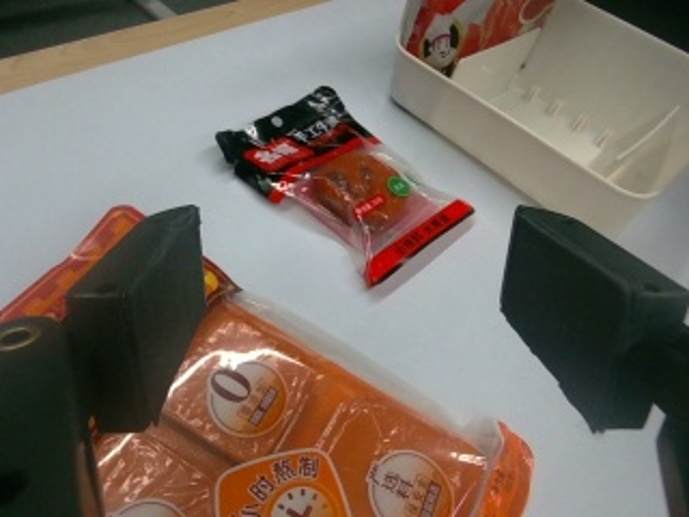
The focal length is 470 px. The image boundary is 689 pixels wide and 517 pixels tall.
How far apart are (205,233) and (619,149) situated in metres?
0.349

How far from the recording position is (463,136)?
0.370 m

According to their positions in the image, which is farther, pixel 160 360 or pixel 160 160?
pixel 160 160

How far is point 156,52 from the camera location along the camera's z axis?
39.0cm

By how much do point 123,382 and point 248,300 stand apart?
18.3 centimetres

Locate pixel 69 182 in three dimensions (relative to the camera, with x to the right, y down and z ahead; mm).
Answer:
(-172, -48, 285)

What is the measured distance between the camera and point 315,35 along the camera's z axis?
0.461 meters

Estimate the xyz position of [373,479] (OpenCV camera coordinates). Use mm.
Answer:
(12, 92, 195)

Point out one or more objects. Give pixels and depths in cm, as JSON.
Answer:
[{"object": "orange pack", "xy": [302, 429], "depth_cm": 20.3}]

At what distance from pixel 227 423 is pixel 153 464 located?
32mm

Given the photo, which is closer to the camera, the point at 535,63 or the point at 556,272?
the point at 556,272

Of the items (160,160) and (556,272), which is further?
(160,160)

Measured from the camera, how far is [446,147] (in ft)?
1.260

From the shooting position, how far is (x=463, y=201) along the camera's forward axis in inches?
13.39

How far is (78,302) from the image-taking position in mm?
71

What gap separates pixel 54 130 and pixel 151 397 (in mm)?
306

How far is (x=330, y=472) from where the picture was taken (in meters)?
0.193

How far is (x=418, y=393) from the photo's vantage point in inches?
9.61
